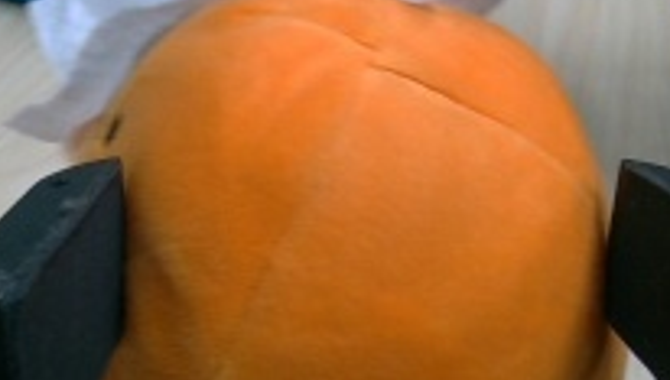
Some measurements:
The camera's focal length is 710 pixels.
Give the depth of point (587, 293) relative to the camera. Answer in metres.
About 0.095 metres from the camera.

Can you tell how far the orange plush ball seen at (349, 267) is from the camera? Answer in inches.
3.3 inches or so.

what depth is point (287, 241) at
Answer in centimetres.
Point (287, 241) sits about 8.4 centimetres away.

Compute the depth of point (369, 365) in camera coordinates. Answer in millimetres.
Maybe 83 millimetres.

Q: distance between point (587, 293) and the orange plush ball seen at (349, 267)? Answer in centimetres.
Looks like 3.4 centimetres.

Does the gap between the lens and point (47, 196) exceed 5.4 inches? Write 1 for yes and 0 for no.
0

